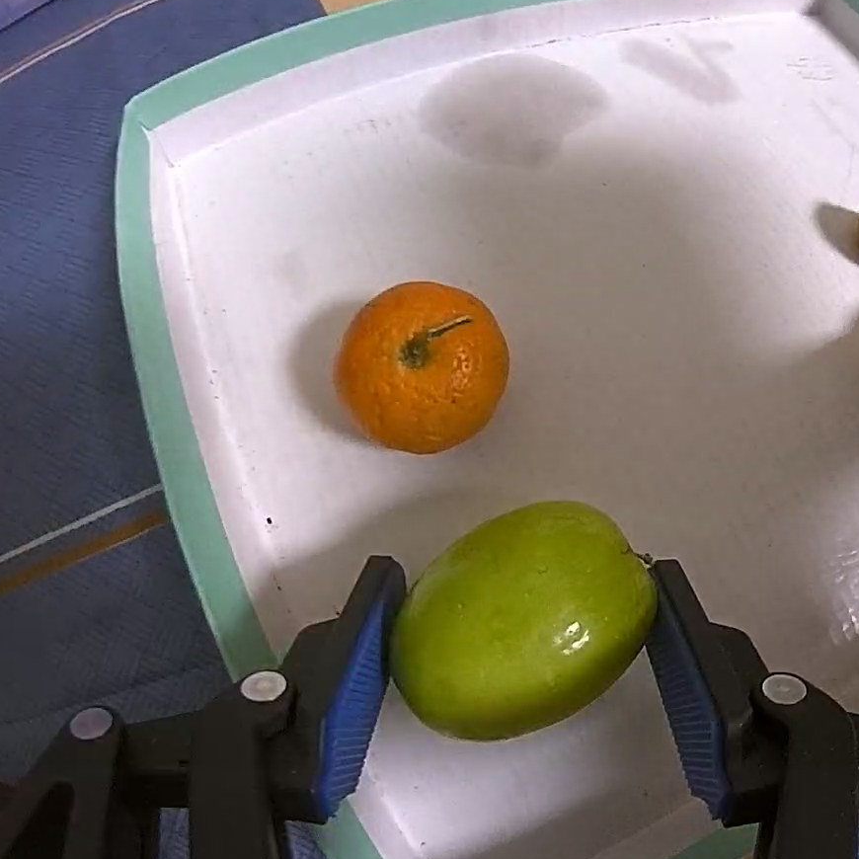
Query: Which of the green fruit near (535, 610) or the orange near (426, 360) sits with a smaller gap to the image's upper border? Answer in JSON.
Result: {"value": "the orange"}
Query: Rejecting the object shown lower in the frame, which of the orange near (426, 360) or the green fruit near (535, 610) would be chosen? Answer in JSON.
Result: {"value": "the orange"}
